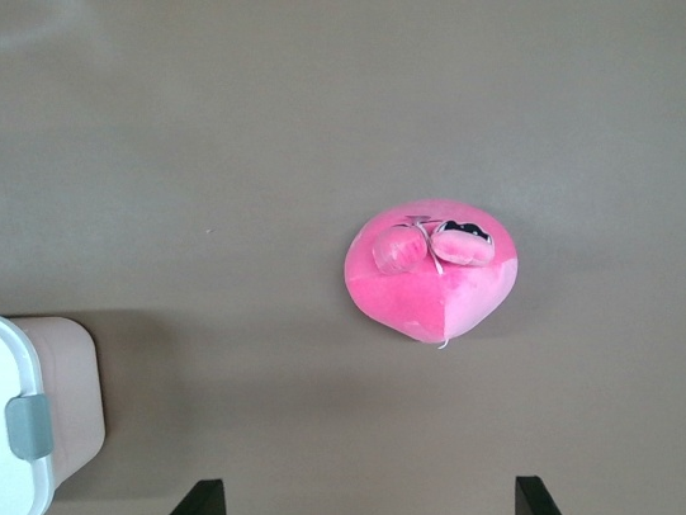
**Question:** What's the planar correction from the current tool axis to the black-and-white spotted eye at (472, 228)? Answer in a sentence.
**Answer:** The lateral and vertical move bringing the gripper in line with the black-and-white spotted eye at (472, 228) is 7.6 centimetres right and 9.7 centimetres up.

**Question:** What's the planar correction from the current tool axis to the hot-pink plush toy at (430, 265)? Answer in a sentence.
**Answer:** The lateral and vertical move bringing the gripper in line with the hot-pink plush toy at (430, 265) is 3.8 centimetres right and 6.3 centimetres up.

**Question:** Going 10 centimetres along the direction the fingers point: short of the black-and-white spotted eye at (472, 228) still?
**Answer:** Yes

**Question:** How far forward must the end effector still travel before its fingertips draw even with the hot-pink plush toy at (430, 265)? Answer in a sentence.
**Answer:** Along the gripper's pointing direction, the hot-pink plush toy at (430, 265) lies ahead of the fingertips by 29.9 centimetres.

